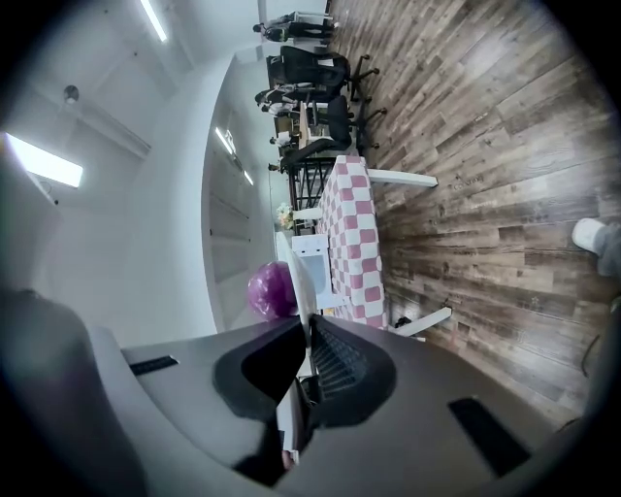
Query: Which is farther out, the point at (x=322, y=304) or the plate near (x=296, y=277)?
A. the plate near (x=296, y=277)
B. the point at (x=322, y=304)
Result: B
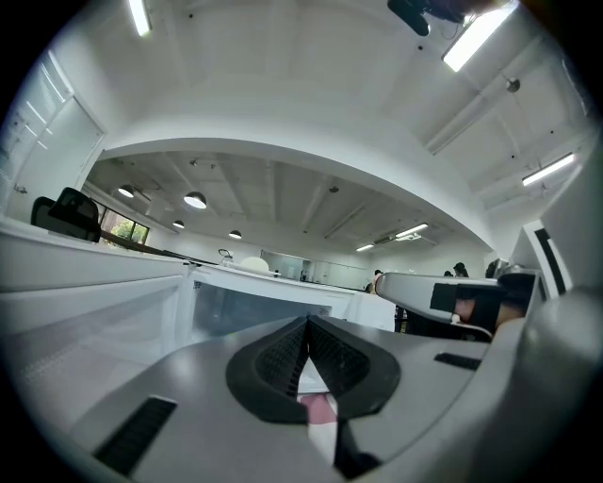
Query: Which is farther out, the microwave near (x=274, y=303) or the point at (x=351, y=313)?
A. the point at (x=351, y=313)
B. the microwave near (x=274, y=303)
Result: B
